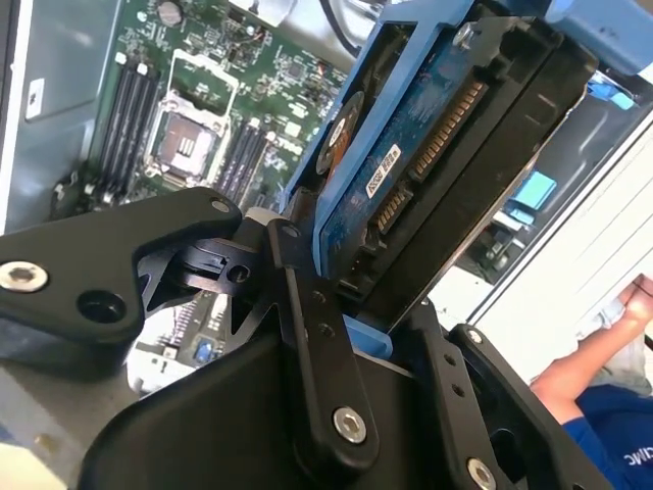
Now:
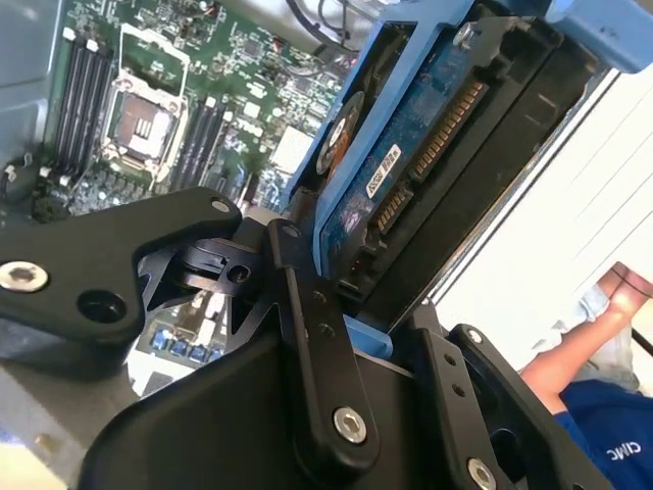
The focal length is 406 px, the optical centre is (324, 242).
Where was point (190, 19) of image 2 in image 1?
[237, 44]
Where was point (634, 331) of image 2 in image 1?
[646, 337]
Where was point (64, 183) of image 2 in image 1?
[107, 200]
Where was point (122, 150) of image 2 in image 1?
[165, 168]
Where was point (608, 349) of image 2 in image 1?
[622, 355]
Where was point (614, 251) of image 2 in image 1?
[637, 264]
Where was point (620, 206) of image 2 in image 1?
[646, 220]
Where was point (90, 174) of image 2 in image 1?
[131, 190]
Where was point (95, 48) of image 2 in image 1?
[145, 71]
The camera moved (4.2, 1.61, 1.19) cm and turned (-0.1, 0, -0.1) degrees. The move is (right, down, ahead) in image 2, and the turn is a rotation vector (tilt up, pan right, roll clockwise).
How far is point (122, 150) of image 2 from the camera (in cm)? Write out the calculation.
Same point in image 1: (165, 168)
Lens distortion: small
Without the rotation = (165, 168) rotated by (0.1, 0, 0.1) degrees = (165, 167)
Disparity in x = 165 - 122 = 43 px
Pixels from centre = 165 - 324 = -159 px
Depth = (focal length × move right - pixels from centre × move ahead) / disparity = (406 × 4.2 - (-159) × 1.19) / 43 = (1705.2 - (-189.21)) / 43 = 1894.41 / 43 = 44.1 cm
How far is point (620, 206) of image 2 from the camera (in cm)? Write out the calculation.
Same point in image 1: (646, 220)
Lens distortion: small
Without the rotation = (646, 220) rotated by (0.1, 0, 0.1) degrees = (646, 220)
Disparity in x = 646 - 620 = 26 px
Pixels from centre = 646 - 324 = 322 px
Depth = (focal length × move right - pixels from centre × move ahead) / disparity = (406 × 4.2 - 322 × 1.19) / 26 = (1705.2 - 383.18) / 26 = 1322.02 / 26 = 50.8 cm
